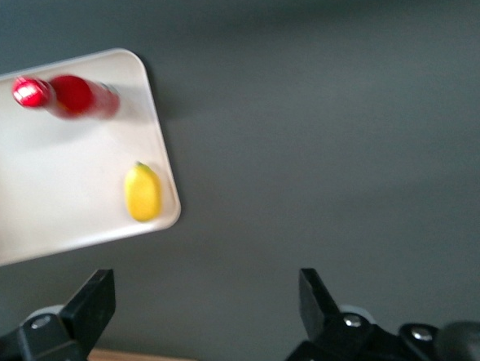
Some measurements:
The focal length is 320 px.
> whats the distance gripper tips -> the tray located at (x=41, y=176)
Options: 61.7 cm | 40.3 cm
40.3 cm
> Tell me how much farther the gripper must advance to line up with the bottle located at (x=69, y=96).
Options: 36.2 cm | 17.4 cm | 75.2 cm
17.4 cm
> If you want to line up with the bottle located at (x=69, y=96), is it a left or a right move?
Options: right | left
left
